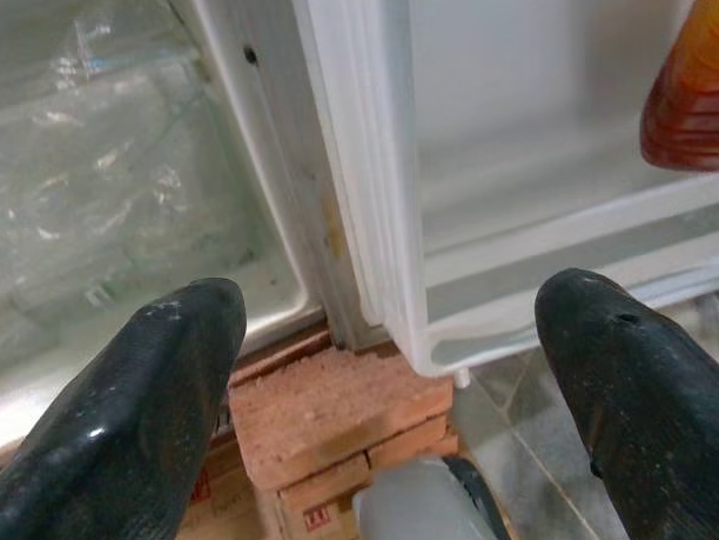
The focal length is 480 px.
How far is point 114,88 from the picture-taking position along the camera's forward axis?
346 mm

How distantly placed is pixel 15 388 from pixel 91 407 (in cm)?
47.0

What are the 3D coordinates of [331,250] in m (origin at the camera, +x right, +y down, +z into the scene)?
(-0.020, -0.014, 0.344)

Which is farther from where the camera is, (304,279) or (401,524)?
(304,279)

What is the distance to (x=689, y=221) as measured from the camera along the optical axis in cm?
30.9

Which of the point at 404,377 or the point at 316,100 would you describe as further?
the point at 404,377

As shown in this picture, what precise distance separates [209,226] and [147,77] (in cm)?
14.9

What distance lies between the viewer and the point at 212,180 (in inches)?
16.88

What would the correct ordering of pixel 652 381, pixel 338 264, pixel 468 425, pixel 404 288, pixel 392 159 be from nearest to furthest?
pixel 652 381, pixel 392 159, pixel 404 288, pixel 338 264, pixel 468 425

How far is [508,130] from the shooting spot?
313 millimetres

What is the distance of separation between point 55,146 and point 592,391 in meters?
0.398

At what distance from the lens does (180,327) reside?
71 millimetres

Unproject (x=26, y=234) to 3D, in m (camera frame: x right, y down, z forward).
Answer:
(-0.270, -0.029, 0.388)

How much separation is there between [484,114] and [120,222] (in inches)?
12.38

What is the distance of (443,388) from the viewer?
45.3cm

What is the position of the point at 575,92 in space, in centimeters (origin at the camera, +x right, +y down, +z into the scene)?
(13.9, -11.4, 30.6)

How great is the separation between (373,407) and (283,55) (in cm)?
30.8

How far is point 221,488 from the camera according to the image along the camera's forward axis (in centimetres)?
59.3

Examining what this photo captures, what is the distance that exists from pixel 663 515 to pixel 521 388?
62.5cm

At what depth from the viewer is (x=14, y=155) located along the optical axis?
1.138 feet

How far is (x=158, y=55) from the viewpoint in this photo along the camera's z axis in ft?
1.126

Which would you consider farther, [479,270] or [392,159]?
[479,270]

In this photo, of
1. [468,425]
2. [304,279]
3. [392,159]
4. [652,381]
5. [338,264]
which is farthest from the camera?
[468,425]
